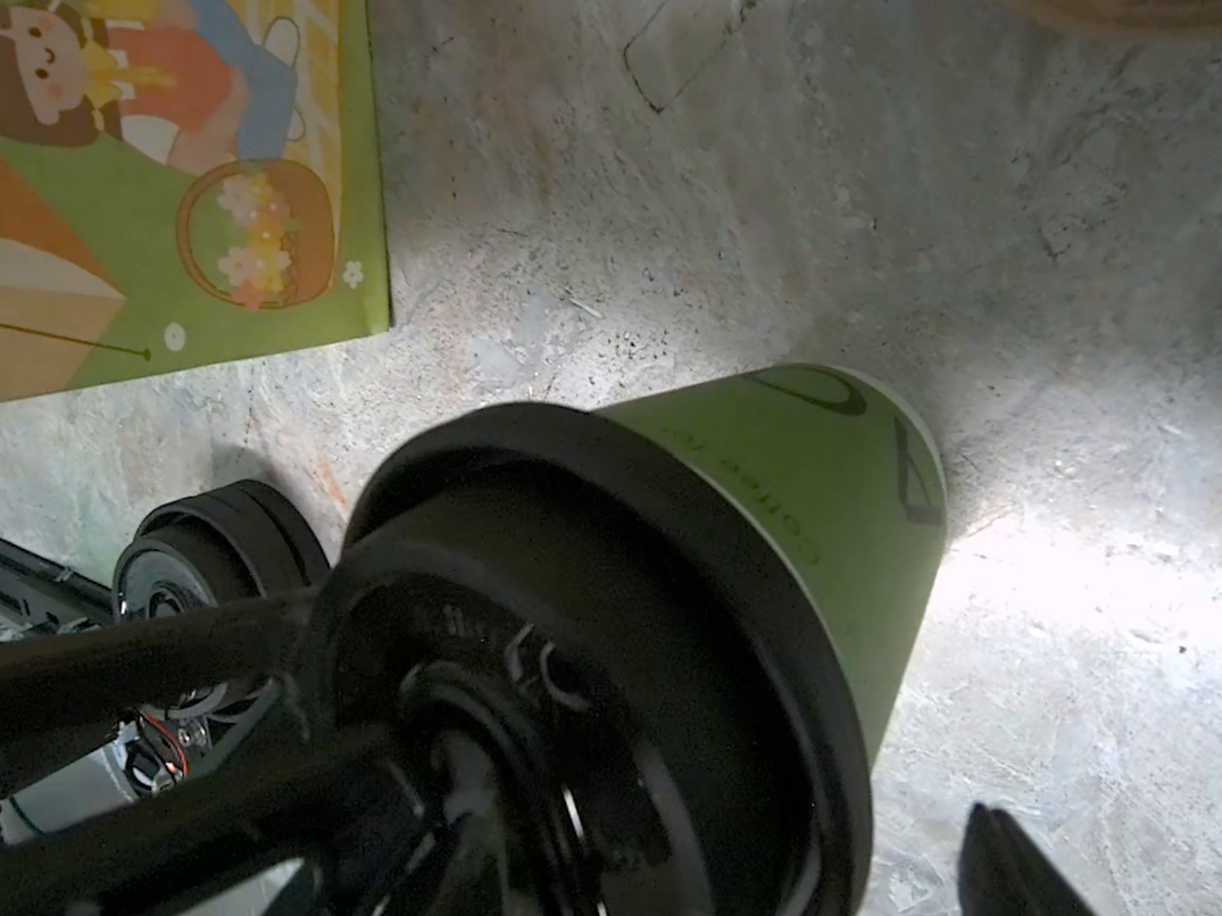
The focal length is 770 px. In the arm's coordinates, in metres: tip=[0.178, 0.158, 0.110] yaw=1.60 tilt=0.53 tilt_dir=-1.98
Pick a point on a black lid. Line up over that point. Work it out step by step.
Black lid: pixel (611, 593)
Going straight down, the gripper lands at: (723, 854)
Gap right in the image ≈ -0.014 m
Gap up in the image ≈ 0.031 m
Image right, in the arm's axes = (cos(yaw), sin(yaw)) = (cos(1.60), sin(1.60)) = (-0.029, 1.000)
Image up, in the arm's axes = (-sin(yaw), cos(yaw)) = (-1.000, -0.029)
Move = gap right × image right + gap up × image up = -0.014 × (-0.029, 1.000) + 0.031 × (-1.000, -0.029) = (-0.031, -0.015) m
Target = tip + move = (0.178, 0.158) + (-0.031, -0.015) = (0.147, 0.143) m
Length of the move = √((-0.031)² + (-0.015)²) = 0.034 m
Lined up before moving (within 0.02 m)? 0.034 ≥ 0.02, so no
